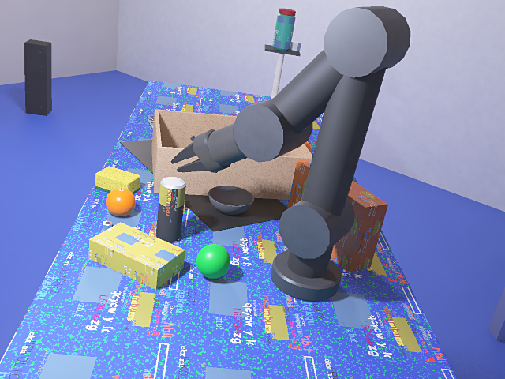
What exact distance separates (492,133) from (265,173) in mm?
2951

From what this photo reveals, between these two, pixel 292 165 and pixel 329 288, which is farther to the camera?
pixel 292 165

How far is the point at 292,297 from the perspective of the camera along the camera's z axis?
41.66 inches

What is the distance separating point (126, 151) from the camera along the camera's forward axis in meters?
1.585

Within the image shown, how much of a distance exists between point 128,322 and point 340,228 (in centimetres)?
41.4

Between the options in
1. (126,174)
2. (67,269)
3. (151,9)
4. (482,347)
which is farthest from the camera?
(151,9)

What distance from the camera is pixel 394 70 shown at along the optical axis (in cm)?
411.0

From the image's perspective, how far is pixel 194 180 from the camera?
137.4 centimetres

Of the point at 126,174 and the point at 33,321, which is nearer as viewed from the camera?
the point at 33,321

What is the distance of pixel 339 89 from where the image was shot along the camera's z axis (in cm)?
91.4

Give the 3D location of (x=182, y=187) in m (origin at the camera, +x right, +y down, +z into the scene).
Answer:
(-0.143, -0.004, 1.122)

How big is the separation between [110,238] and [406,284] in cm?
62.0

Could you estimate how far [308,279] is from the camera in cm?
105.8

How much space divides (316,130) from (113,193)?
100.1 centimetres

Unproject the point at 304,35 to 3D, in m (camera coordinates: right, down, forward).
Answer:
(0.420, -1.247, 4.459)

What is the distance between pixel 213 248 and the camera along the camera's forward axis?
105.0 centimetres

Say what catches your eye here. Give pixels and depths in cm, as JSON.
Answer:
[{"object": "box", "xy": [136, 255], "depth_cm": 102.8}, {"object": "ball", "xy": [213, 260], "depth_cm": 103.7}]

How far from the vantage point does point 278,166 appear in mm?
1399
